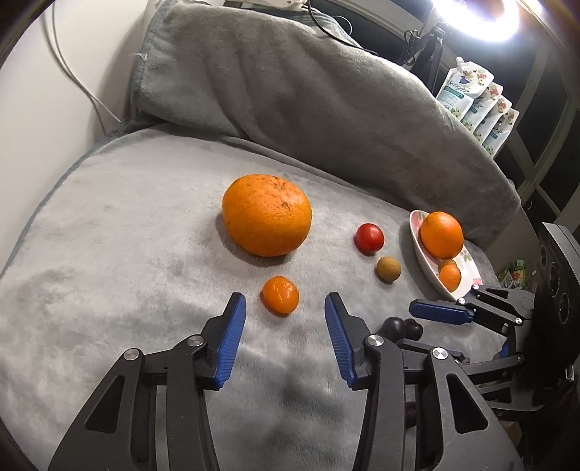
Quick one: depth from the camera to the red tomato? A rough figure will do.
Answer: ~22 cm
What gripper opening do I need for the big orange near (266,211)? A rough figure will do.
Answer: ~7 cm
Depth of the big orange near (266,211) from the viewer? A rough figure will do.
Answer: ~15 cm
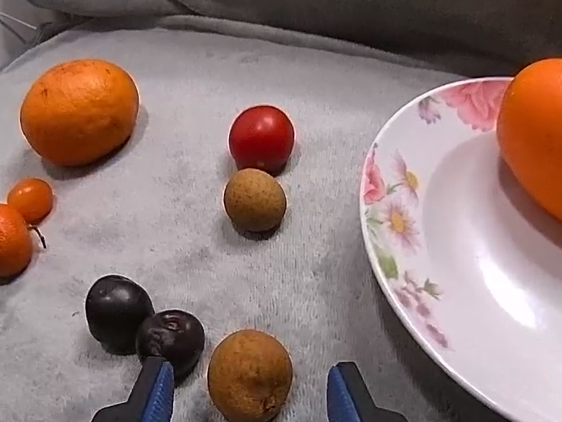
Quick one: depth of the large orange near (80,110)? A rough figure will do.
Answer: ~22 cm
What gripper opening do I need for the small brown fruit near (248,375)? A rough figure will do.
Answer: ~3 cm
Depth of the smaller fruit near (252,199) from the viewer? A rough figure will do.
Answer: ~18 cm
